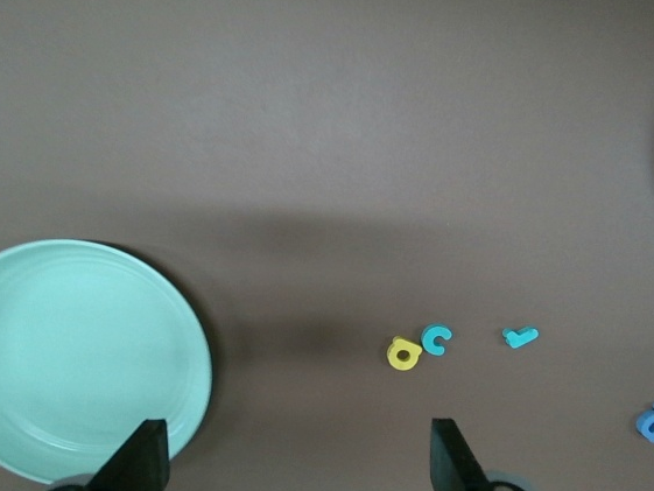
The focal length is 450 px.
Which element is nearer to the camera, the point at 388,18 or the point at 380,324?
the point at 388,18

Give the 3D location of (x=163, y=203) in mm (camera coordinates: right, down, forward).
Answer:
(-123, -32, 342)

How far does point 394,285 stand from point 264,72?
0.19 meters

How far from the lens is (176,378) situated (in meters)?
0.35

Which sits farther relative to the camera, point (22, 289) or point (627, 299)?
point (627, 299)

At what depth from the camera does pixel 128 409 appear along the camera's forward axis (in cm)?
35.9

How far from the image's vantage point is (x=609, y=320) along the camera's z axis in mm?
377

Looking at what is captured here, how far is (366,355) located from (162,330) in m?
0.16

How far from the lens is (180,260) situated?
0.35 metres

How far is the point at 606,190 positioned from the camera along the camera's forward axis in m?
0.36

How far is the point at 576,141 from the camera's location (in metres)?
0.35

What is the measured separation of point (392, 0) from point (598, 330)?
1.028 feet

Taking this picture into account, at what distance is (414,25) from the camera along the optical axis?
331 millimetres

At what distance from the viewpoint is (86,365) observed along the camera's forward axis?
35.3cm

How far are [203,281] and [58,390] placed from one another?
0.479ft

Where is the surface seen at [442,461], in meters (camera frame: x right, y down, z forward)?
(0.034, 0.064, 0.130)

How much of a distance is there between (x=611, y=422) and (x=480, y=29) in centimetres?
35.1

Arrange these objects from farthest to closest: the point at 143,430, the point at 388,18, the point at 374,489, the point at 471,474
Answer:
the point at 374,489 → the point at 388,18 → the point at 143,430 → the point at 471,474

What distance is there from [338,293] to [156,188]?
0.16 m

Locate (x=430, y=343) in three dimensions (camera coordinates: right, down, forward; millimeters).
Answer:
(84, 79, 362)

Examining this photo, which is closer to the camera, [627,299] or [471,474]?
[471,474]

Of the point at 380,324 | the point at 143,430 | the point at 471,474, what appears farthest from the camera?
the point at 380,324

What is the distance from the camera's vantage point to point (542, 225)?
14.19 inches
